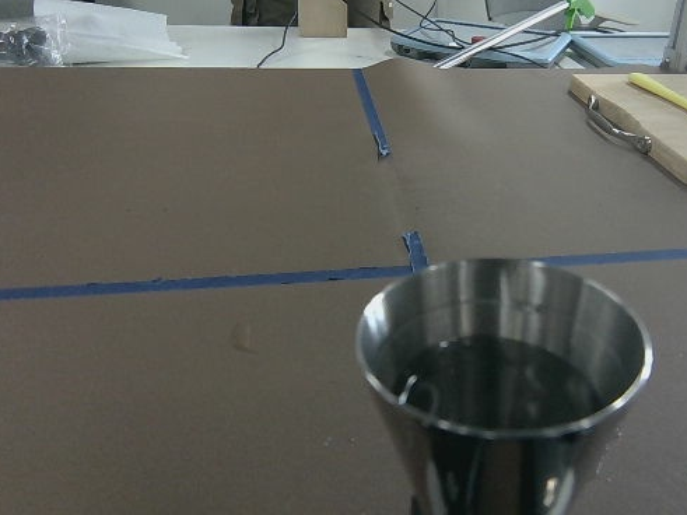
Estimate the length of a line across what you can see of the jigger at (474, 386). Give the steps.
True size ≈ 7.5 cm
Edge pixels: (370, 386), (641, 386)
Apparent size = 641 − 370 = 271 px
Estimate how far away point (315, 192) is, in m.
0.433
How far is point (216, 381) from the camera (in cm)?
27.1
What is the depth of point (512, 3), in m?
2.263
